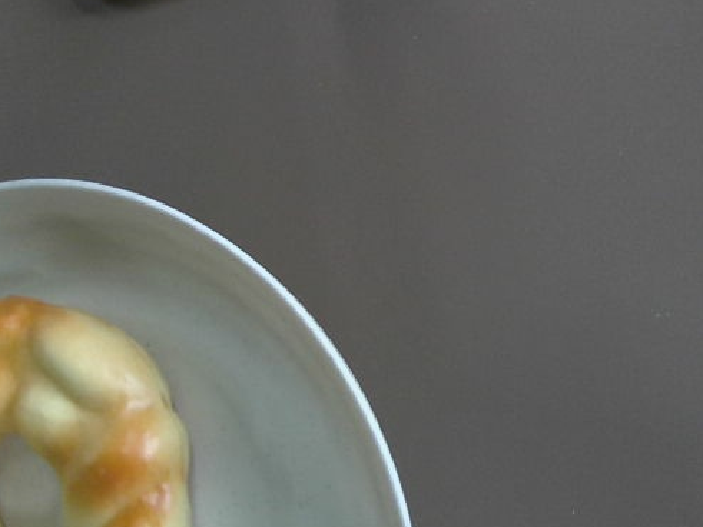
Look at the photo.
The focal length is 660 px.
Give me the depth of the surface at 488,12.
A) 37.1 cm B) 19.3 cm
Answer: A) 37.1 cm
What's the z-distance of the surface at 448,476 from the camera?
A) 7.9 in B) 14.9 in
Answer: B) 14.9 in
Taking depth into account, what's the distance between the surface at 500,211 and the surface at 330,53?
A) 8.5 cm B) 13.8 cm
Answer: B) 13.8 cm
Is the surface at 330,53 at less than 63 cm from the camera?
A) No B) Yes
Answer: B) Yes
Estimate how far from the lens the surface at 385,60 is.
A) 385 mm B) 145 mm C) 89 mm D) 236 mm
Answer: A) 385 mm
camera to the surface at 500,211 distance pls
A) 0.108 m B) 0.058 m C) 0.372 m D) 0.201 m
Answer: C) 0.372 m
